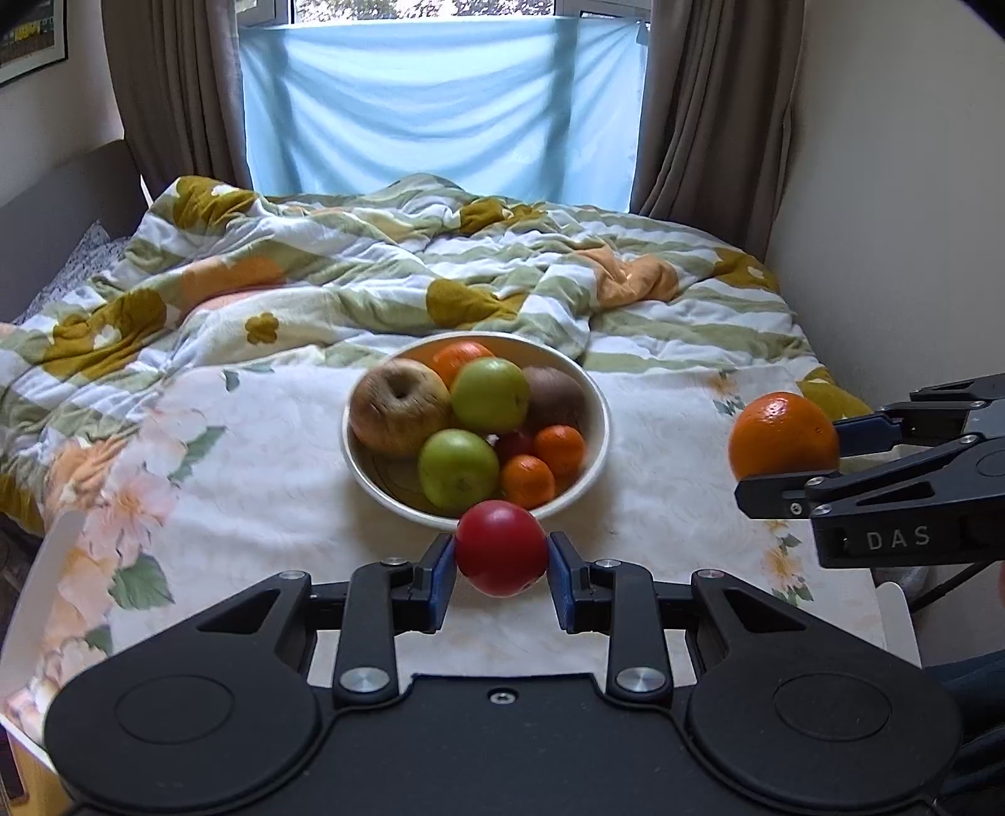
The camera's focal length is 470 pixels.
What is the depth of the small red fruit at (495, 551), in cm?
14.3
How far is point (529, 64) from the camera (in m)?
1.055
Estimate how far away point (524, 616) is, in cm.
26.4
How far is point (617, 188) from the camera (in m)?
1.347
